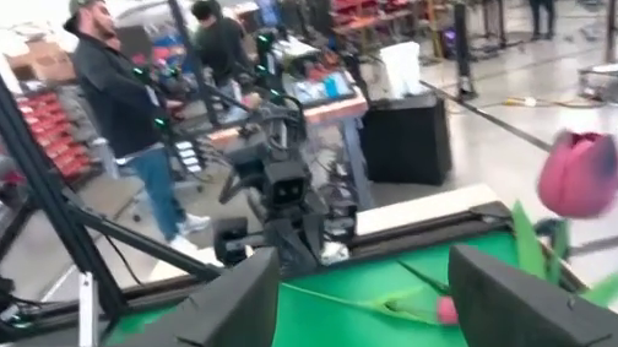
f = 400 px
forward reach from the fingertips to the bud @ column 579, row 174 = 3.5in
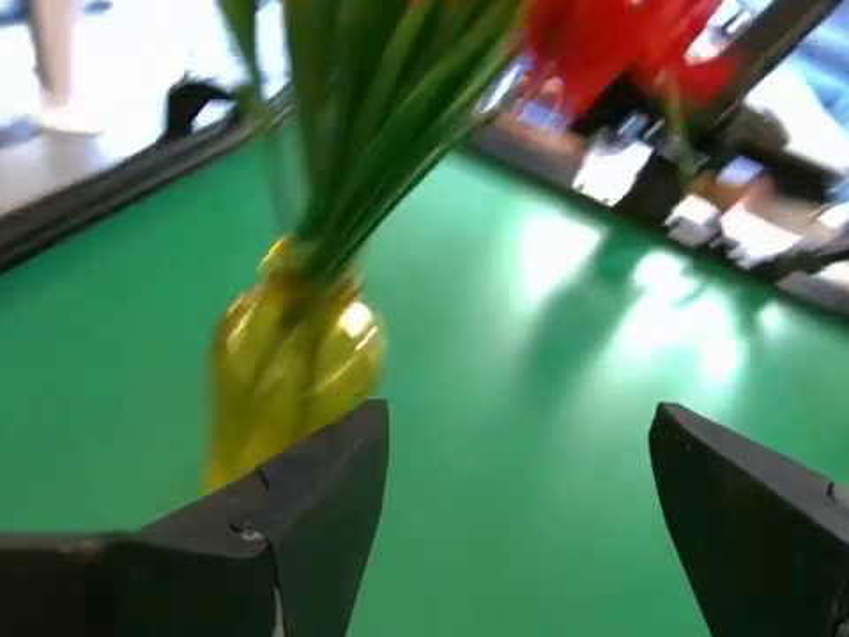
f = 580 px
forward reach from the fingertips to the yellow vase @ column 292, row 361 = 3.1in
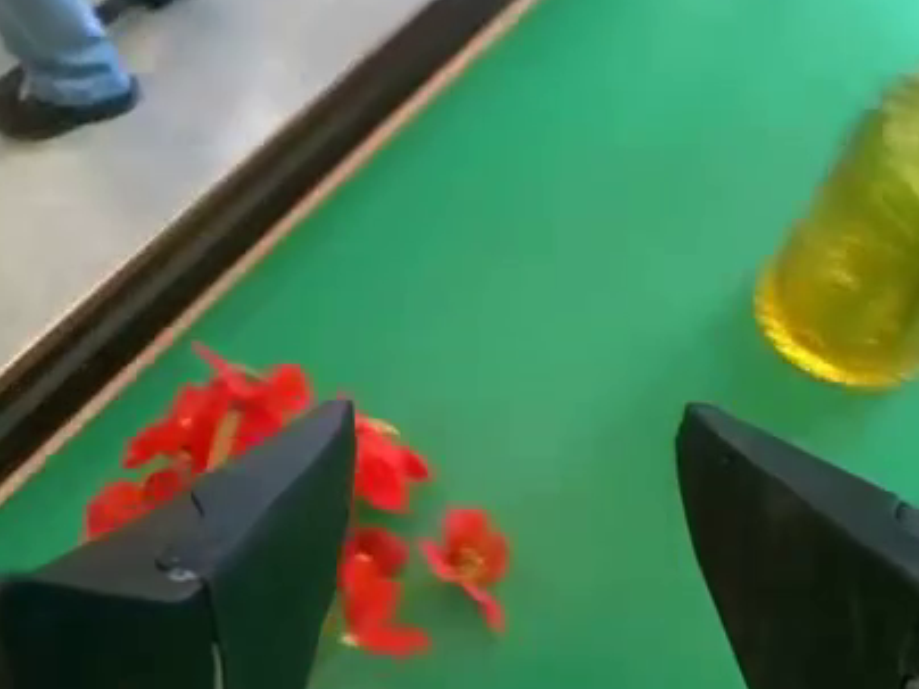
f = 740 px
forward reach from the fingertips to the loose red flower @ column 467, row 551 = 4.1in
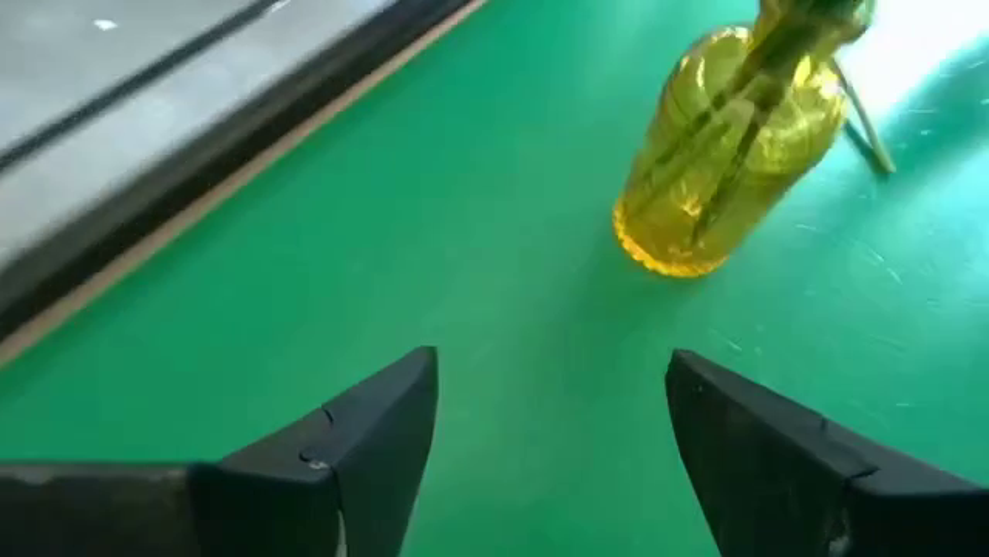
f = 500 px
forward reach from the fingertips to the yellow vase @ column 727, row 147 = 3.5in
